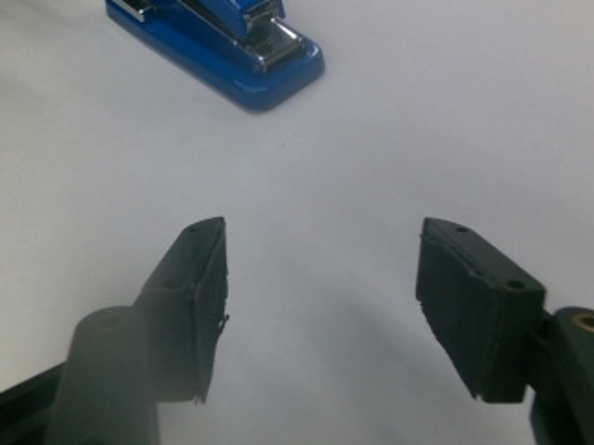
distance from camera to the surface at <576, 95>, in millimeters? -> 189 millimeters.
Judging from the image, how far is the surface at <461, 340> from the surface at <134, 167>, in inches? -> 5.5 inches.
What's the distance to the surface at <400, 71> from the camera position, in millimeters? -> 199 millimeters.
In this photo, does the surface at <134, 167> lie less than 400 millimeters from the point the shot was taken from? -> Yes.
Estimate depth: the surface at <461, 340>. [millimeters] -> 78 millimeters.
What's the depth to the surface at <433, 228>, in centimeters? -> 9.1 centimeters.
